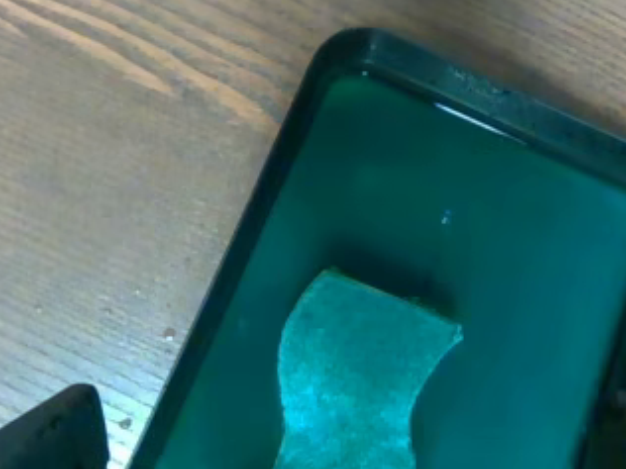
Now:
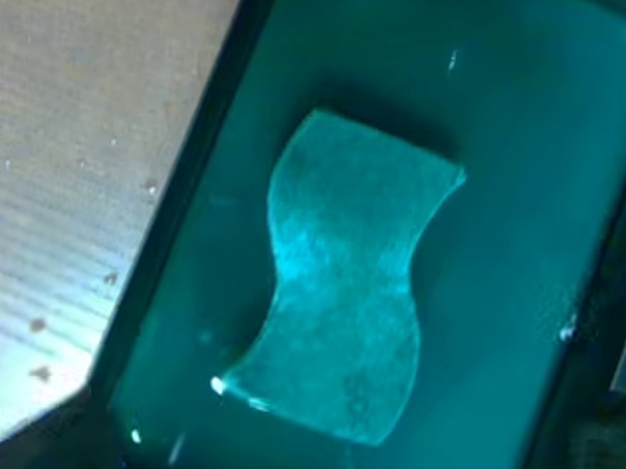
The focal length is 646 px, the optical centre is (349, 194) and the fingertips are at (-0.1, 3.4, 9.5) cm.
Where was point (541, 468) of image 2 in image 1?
out of view
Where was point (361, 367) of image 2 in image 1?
out of view
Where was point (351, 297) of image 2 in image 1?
[353, 451]
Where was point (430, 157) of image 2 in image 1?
[430, 316]
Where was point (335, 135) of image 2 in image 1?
[342, 295]
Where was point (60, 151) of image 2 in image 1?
[88, 300]
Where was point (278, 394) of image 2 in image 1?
out of view
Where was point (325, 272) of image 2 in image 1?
[329, 426]
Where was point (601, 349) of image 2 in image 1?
out of view
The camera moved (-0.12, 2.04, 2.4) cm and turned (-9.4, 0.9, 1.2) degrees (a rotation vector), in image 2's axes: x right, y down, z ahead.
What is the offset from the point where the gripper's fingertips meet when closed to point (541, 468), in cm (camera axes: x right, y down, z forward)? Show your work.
In image 1: out of view, so can't triangulate
Depth ~ 26.9 cm
Right of the camera = (x - centre x) * depth / focal length = (541 - 349) * 26.9 / 646 = 8.0 cm
Down from the camera = (y - centre y) * depth / focal length = (468 - 194) * 26.9 / 646 = 11.4 cm
Offset = (right, down, depth) - fingertips = (8.0, 11.4, 26.9) - (-0.1, 3.4, 9.5) = (8.1, 8.0, 17.4) cm
Between the fingers? no
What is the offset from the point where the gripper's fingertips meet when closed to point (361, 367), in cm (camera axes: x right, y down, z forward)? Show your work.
In image 1: out of view, so can't triangulate
Depth ~ 24.8 cm
Right of the camera = (x - centre x) * depth / focal length = (361 - 349) * 24.8 / 646 = 0.5 cm
Down from the camera = (y - centre y) * depth / focal length = (367 - 194) * 24.8 / 646 = 6.6 cm
Offset = (right, down, depth) - fingertips = (0.5, 6.6, 24.8) - (-0.1, 3.4, 9.5) = (0.6, 3.2, 15.3) cm
Between the fingers? no
